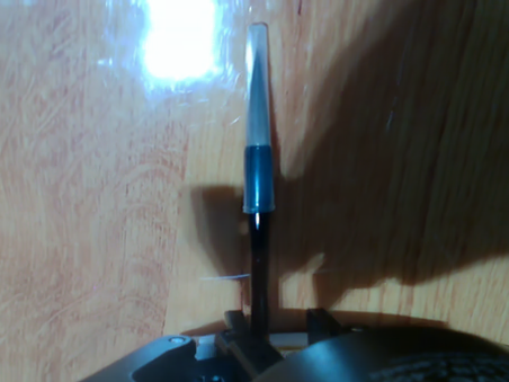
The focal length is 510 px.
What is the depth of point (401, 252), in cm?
22.5
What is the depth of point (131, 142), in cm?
21.9
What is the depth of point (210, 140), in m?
0.214
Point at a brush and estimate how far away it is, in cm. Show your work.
Location: (258, 179)
Endpoints: (243, 180), (273, 180)
Span in pixels = 273 - 243 = 30 px
Physical span ~ 1.1 cm
Depth = focal length * physical span / span in pixels = 510 * 1.1 / 30 = 18.7 cm
